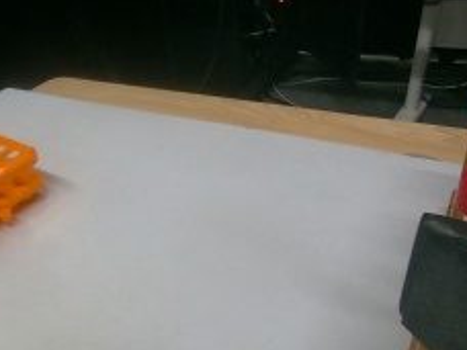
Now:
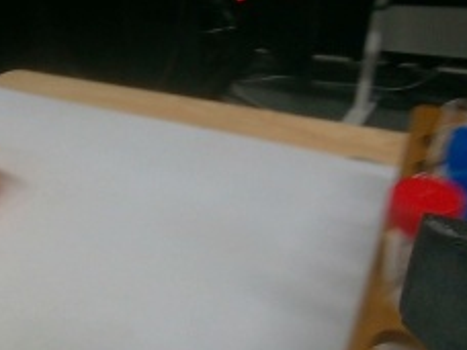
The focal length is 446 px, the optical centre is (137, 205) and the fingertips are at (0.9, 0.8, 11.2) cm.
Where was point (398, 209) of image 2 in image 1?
out of view
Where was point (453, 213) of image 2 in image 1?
out of view
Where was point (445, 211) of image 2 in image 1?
out of view
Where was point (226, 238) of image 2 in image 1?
[276, 237]
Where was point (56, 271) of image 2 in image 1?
[105, 271]
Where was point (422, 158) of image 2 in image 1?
out of view
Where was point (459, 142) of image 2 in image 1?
out of view
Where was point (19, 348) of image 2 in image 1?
out of view
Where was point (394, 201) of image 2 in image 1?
[463, 192]
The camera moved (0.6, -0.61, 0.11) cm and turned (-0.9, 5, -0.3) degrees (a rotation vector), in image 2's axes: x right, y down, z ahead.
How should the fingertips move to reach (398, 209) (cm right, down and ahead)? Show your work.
In image 1: out of view, so can't triangulate
Depth by eye ≈ 14.2 cm
Right of the camera = (x − centre x) × depth / focal length = (398 − 137) × 14.2 / 446 = 8.3 cm
Down from the camera = (y − centre y) × depth / focal length = (209 − 205) × 14.2 / 446 = 0.1 cm
Offset = (right, down, depth) − fingertips = (8.3, 0.1, 14.2) − (0.9, 0.8, 11.2) = (7.4, -0.7, 3.0) cm
Between the fingers? no
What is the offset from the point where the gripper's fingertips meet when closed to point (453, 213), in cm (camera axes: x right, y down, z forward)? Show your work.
In image 1: out of view, so can't triangulate
Depth by eye ≈ 13.6 cm
Right of the camera = (x − centre x) × depth / focal length = (453 − 137) × 13.6 / 446 = 9.6 cm
Down from the camera = (y − centre y) × depth / focal length = (213 − 205) × 13.6 / 446 = 0.2 cm
Offset = (right, down, depth) − fingertips = (9.6, 0.2, 13.6) − (0.9, 0.8, 11.2) = (8.7, -0.6, 2.4) cm
Between the fingers? no
